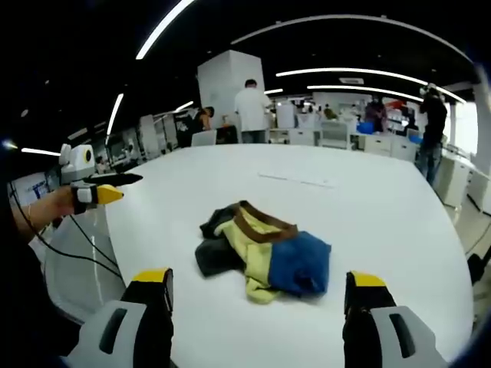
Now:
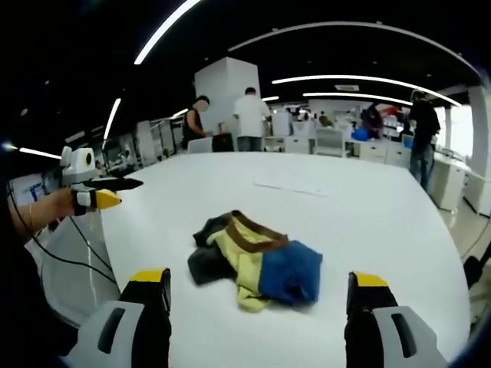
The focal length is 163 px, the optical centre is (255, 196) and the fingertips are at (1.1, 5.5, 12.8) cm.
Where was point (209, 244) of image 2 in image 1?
[217, 235]
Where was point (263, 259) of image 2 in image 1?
[272, 250]
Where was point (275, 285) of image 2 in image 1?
[285, 276]
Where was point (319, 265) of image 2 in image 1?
[328, 256]
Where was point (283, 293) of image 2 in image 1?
[292, 284]
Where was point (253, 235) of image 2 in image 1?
[261, 226]
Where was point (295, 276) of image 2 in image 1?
[305, 268]
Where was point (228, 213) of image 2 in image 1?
[235, 204]
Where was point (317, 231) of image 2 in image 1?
[325, 222]
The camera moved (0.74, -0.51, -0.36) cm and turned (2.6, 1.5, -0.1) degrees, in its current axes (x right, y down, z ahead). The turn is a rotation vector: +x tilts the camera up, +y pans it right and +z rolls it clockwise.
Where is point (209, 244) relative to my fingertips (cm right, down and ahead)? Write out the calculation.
Same point in image 1: (217, 235)
Lens distortion: small
Without the rotation = (217, 235) rotated by (-2.6, -1.5, 0.1) degrees = (212, 243)
Disparity in x = 212 - 209 = 3 px, too small to triangulate
Depth ≈ 29.7 cm
Right of the camera ≈ -8.7 cm
Down from the camera ≈ 9.2 cm
Offset = (right, down, depth) - fingertips = (-8.7, 9.2, 29.7) - (1.1, 5.5, 12.8) = (-9.8, 3.7, 16.9) cm
Between the fingers? no
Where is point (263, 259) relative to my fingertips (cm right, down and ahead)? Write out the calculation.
Same point in image 1: (272, 250)
Lens distortion: small
Without the rotation = (272, 250) rotated by (-2.6, -1.5, 0.1) degrees = (268, 258)
Disparity in x = 268 - 263 = 5 px, too small to triangulate
Depth ≈ 23.1 cm
Right of the camera ≈ 1.3 cm
Down from the camera ≈ 9.4 cm
Offset = (right, down, depth) - fingertips = (1.3, 9.4, 23.1) - (1.1, 5.5, 12.8) = (0.2, 3.9, 10.3) cm
Between the fingers? no
